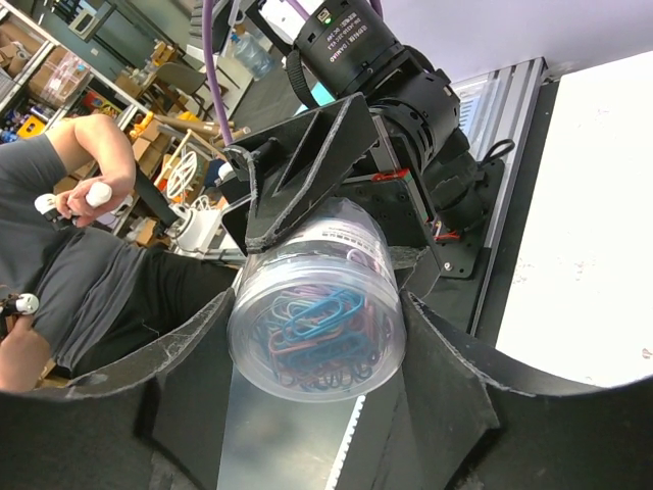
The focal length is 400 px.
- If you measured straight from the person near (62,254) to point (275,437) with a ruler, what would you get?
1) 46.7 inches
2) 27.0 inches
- 2) 27.0 inches
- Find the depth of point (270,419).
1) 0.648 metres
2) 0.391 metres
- 1) 0.648 metres
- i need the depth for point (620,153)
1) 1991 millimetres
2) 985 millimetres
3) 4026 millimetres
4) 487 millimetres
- 4) 487 millimetres
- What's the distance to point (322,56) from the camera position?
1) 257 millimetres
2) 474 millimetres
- 1) 257 millimetres
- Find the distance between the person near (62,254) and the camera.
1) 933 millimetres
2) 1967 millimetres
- 1) 933 millimetres
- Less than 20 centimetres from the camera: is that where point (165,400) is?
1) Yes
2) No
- 1) Yes
